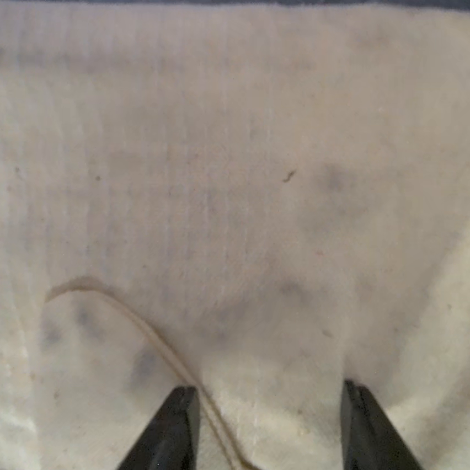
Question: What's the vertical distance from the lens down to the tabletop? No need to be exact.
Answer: 89 mm

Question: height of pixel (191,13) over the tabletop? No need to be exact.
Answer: 0 mm

